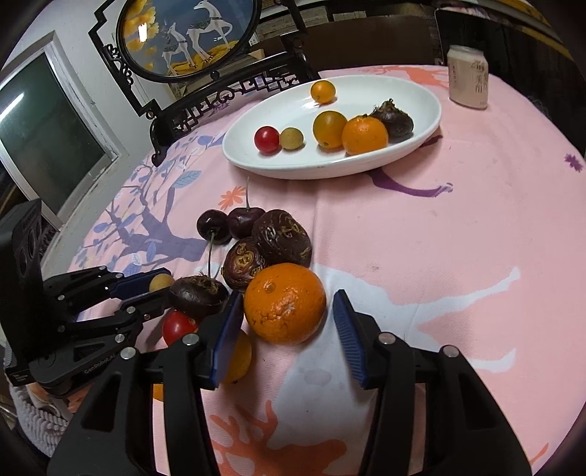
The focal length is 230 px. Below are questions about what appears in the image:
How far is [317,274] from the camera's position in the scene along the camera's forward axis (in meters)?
0.140

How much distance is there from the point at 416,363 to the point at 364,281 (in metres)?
0.066

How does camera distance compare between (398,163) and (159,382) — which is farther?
(398,163)

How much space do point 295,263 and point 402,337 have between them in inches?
2.96

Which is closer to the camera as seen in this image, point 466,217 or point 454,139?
point 466,217

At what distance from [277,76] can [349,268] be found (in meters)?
0.426

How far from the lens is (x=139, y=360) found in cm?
6.1

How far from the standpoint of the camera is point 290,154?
224 mm

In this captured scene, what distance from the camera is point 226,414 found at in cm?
10.1

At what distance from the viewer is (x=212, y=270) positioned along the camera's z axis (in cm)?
17.2

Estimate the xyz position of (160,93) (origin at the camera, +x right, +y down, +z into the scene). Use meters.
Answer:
(-0.835, -0.937, 1.049)

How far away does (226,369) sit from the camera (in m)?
0.078

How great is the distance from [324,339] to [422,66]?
578mm

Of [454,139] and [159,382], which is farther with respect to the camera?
[454,139]

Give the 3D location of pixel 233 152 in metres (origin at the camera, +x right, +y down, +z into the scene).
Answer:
(-0.062, -0.095, 0.230)

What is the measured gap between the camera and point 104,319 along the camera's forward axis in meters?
0.104

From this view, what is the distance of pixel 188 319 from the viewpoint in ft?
0.407
